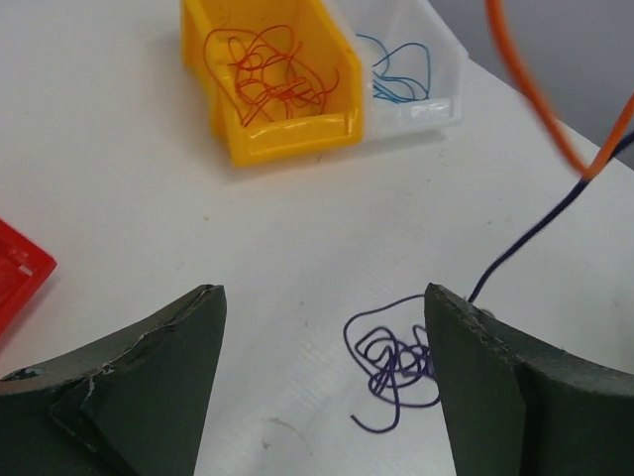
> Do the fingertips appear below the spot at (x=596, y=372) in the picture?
Nope
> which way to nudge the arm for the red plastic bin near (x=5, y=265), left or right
left
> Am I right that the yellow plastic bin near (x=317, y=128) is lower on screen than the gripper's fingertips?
Nope
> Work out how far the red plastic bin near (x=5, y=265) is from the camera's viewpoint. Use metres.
0.241
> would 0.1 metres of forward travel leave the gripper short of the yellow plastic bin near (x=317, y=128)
Yep
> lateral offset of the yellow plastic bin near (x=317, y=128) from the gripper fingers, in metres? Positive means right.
-0.009
